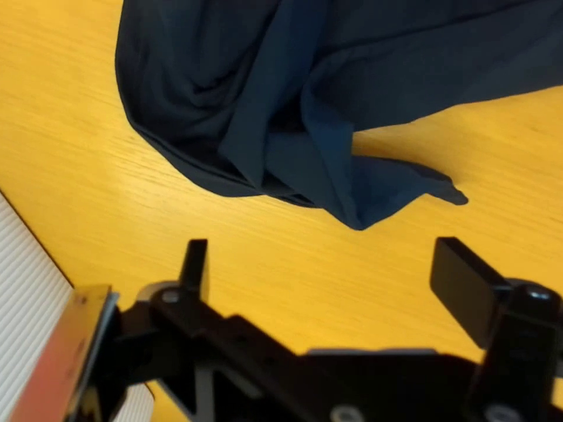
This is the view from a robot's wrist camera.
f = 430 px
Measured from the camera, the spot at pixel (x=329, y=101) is 31 cm away.
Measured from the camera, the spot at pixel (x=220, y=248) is 39 cm away.
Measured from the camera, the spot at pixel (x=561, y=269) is 37 cm away.
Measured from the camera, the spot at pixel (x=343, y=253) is 38 cm away.
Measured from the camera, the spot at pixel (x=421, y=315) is 40 cm away.
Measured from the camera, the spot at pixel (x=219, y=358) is 9 cm away.
